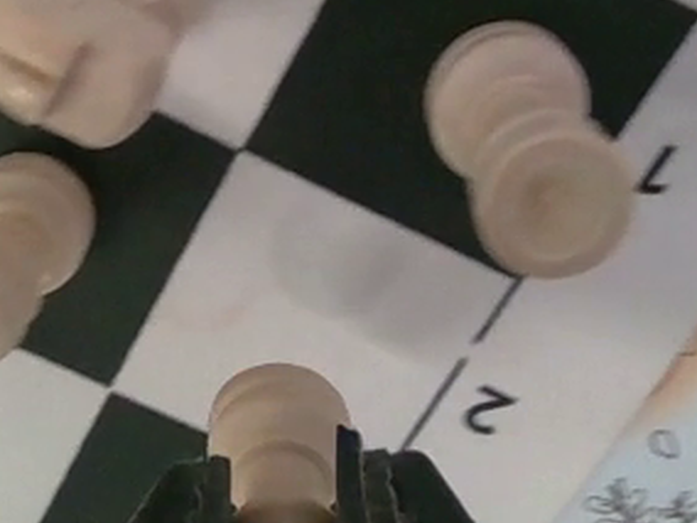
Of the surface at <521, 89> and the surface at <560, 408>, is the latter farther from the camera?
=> yes
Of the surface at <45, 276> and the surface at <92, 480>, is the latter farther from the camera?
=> yes
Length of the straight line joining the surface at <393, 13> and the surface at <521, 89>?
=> ~18 mm
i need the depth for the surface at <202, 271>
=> ~128 mm
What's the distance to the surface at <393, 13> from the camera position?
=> ~114 mm
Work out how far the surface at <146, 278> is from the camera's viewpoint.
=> ~128 mm
